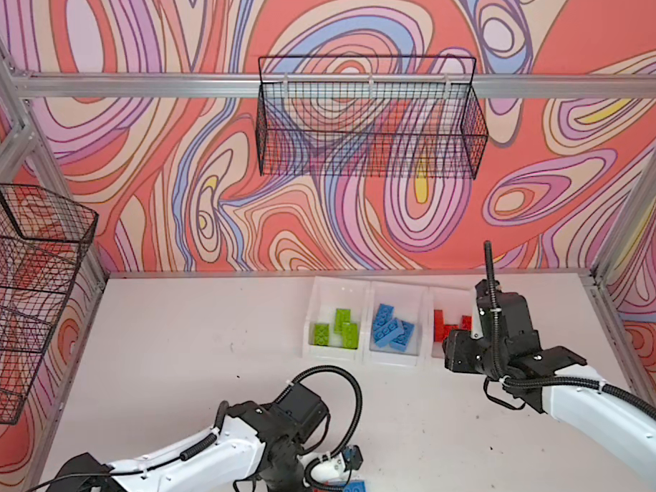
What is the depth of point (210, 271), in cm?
127.0
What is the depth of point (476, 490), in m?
0.912
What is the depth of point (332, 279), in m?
1.136
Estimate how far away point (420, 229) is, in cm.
120.5
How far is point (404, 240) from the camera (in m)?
1.224
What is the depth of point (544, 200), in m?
1.151
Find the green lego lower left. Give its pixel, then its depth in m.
(349, 332), 1.112 m
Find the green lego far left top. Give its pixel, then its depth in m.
(345, 326), 1.118 m
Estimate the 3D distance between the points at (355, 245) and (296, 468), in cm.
63.9
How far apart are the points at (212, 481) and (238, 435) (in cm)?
5.8
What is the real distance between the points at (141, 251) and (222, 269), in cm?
19.0
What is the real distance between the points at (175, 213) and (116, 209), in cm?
12.5
